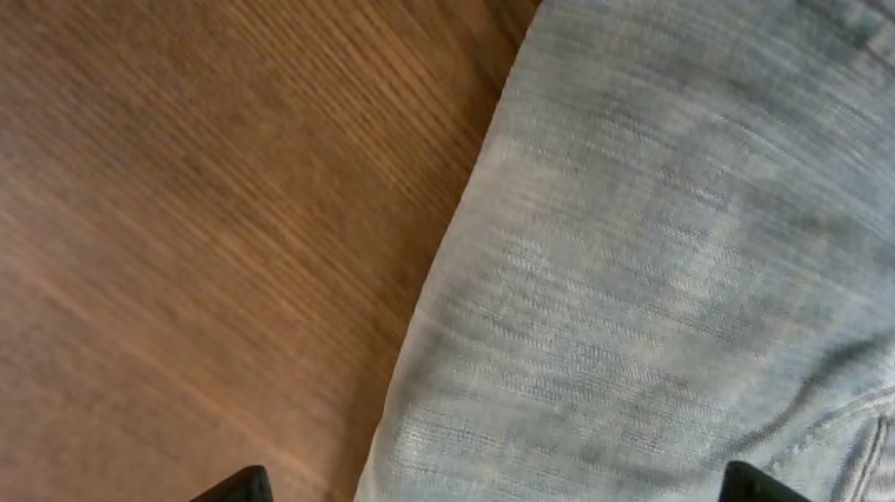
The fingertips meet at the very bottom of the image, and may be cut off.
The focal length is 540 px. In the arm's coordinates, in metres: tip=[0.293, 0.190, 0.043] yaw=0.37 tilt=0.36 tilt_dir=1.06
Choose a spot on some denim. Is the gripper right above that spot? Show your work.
Denim: at (730, 282)
Where the gripper would land: (458, 420)
Error right in the image ≈ 0.059 m
Error up in the image ≈ 0.032 m
Image right, in the arm's axes = (cos(yaw), sin(yaw)) = (cos(0.37), sin(0.37)) = (0.932, 0.362)
Image up, in the arm's axes = (-sin(yaw), cos(yaw)) = (-0.362, 0.932)
Move = error right × image right + error up × image up = 0.059 × (0.932, 0.362) + 0.032 × (-0.362, 0.932) = (0.043, 0.051) m
Target = tip + move = (0.293, 0.190) + (0.043, 0.051) = (0.336, 0.241) m
Distance to move = √(0.043² + 0.051²) = 0.067 m
Lined up (within 0.02 m)? 0.067 ≥ 0.02, so no
